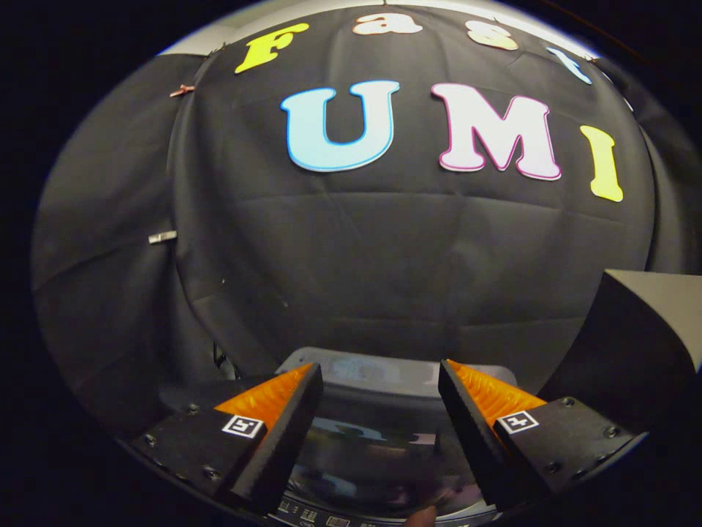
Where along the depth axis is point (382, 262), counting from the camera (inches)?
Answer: 23.3 in.
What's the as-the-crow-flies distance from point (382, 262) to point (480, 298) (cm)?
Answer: 28.5 cm.
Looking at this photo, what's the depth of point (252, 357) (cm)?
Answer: 83.6 cm.
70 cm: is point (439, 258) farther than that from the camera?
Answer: No.
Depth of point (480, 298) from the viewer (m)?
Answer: 0.558 m.
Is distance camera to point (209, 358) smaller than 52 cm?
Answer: No.
